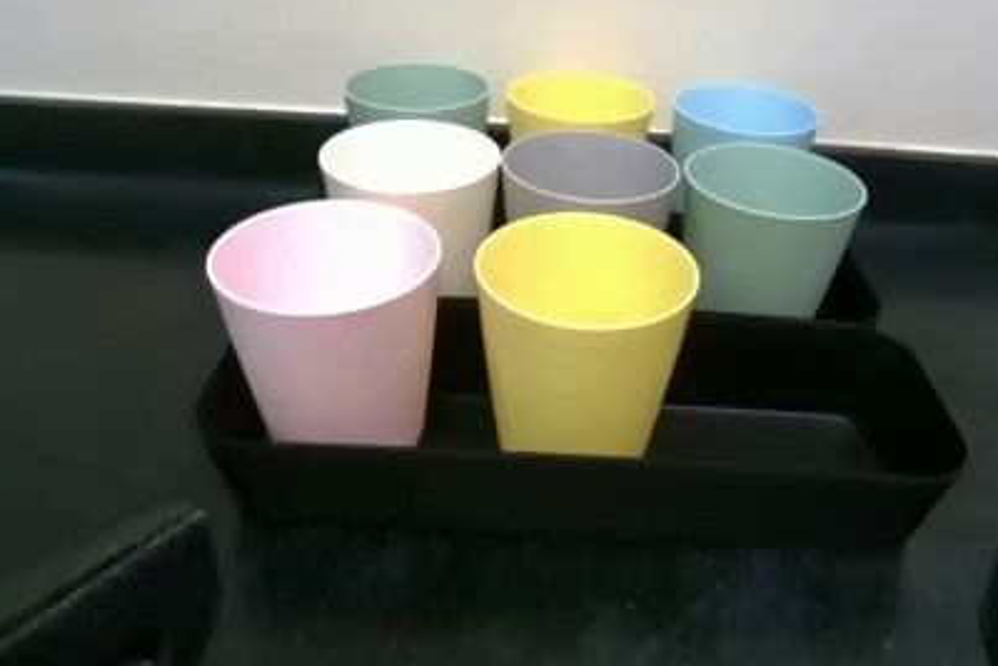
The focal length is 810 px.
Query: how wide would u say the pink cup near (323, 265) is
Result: 2.5 inches
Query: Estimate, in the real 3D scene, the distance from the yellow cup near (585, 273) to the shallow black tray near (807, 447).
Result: 4.8 inches
